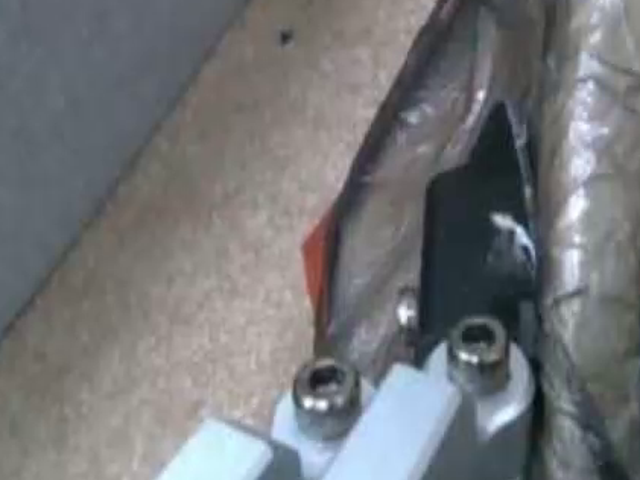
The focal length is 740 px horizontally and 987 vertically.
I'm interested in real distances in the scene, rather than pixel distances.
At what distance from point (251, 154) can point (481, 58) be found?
0.32 m

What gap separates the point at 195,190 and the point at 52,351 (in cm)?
9.9

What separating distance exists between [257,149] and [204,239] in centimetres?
5.2

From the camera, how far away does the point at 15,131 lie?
357mm

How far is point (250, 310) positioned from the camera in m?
0.41

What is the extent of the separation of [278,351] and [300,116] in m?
0.12

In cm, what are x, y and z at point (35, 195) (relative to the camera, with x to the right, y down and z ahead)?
(-13.8, -1.8, 39.1)

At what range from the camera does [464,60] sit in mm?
149

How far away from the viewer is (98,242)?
44.4 centimetres

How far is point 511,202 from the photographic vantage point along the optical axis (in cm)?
11.4

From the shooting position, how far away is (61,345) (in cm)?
41.7

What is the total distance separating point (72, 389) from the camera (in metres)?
0.41

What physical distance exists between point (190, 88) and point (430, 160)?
1.166 ft

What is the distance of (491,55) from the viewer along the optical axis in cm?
14.3

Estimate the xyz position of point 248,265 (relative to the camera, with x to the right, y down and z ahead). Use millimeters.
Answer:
(-38, 10, 425)

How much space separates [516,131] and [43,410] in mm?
333

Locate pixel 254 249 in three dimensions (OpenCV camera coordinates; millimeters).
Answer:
(-35, 3, 428)

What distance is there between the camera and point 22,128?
1.184 ft
